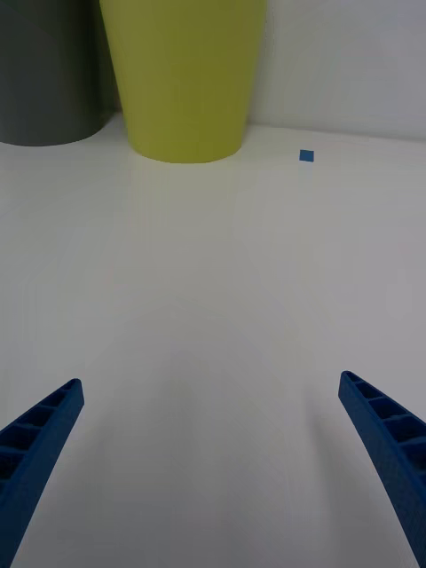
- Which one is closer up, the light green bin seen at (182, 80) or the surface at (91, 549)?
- The surface at (91, 549).
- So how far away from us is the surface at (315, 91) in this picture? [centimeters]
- 51.5 cm.
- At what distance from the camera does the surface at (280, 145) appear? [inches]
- 19.6 in.
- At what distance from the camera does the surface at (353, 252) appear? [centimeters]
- 31.5 cm.
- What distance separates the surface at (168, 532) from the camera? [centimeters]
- 15.3 cm.
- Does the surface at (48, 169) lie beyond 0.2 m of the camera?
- Yes.
